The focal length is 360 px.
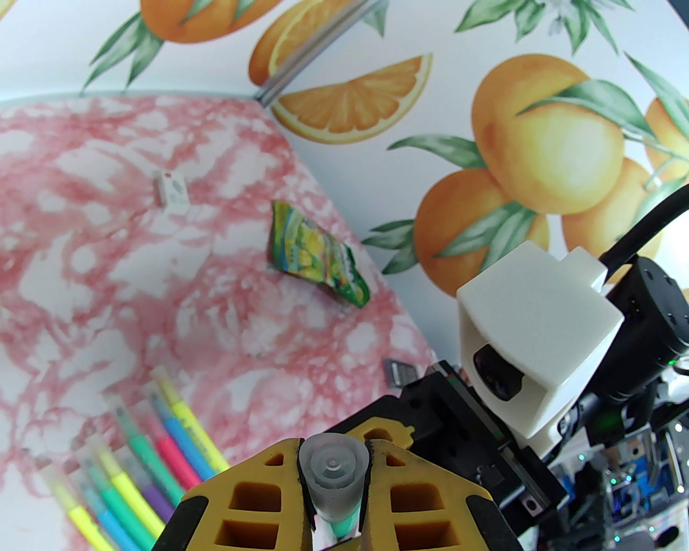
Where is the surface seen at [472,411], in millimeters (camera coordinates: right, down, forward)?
(59, 57, 139)

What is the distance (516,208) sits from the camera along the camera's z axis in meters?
0.599

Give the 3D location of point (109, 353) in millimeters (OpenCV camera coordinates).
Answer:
(-187, 63, 255)

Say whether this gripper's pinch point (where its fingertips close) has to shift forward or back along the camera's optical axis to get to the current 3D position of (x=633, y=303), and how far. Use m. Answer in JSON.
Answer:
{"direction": "forward", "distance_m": 0.026}

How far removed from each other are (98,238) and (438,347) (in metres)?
0.676

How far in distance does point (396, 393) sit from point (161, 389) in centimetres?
36.0

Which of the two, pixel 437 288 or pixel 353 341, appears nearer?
pixel 353 341

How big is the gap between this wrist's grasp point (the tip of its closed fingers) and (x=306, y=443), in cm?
1.7

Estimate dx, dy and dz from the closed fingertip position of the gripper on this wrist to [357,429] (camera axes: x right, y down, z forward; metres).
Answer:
(0.015, 0.017, 0.049)

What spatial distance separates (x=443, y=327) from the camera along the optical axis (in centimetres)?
74.0

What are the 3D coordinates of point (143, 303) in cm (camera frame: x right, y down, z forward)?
(-17.6, 2.4, 30.4)

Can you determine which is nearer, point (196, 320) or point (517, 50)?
point (196, 320)

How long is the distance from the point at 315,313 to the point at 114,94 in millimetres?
440

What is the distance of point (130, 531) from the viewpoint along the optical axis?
0.585 ft

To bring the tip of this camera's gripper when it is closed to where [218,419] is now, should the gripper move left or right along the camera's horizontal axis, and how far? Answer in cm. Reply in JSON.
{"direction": "left", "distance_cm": 10.1}

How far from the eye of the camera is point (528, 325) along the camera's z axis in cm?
7.9

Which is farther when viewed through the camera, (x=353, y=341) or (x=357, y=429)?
(x=353, y=341)

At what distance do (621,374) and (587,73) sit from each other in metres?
0.616

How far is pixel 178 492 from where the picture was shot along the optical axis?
0.741 feet

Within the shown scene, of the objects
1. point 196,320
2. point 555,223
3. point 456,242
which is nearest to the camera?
point 196,320

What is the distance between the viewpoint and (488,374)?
0.318ft

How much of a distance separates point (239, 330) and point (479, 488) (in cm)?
34.1

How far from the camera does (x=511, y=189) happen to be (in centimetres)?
59.3

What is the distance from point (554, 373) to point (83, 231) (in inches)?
14.34

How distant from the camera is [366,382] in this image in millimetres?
490

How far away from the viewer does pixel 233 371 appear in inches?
13.60

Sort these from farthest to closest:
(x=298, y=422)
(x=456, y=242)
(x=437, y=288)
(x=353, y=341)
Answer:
(x=437, y=288) > (x=456, y=242) > (x=353, y=341) > (x=298, y=422)
